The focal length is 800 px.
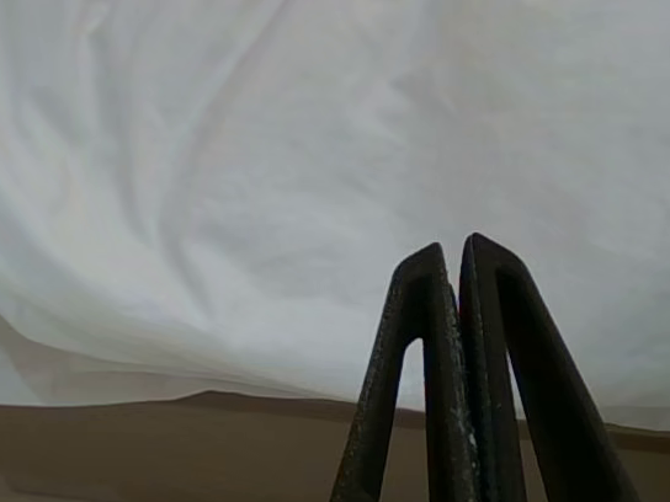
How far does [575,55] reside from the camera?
0.361 metres

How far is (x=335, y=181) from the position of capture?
37.9cm

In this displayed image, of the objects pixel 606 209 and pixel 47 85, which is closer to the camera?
pixel 606 209

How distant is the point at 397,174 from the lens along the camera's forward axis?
14.98 inches

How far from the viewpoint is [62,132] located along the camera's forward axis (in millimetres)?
390

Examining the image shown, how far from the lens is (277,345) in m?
0.365

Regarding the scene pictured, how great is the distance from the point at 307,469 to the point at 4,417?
0.302 m

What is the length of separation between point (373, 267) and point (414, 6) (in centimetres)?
12.7

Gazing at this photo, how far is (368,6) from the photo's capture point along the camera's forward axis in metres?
0.392

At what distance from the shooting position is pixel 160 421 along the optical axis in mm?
735

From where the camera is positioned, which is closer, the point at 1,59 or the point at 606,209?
the point at 606,209

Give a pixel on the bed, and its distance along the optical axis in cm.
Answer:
(450, 145), 37.6 cm

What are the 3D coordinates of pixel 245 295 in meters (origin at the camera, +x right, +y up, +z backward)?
(-0.039, -0.021, -0.368)

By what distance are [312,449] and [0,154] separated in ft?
1.383

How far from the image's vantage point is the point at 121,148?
0.387 m

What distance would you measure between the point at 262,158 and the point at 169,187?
4.5 centimetres

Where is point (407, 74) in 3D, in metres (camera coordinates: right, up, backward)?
(0.036, 0.083, -0.386)
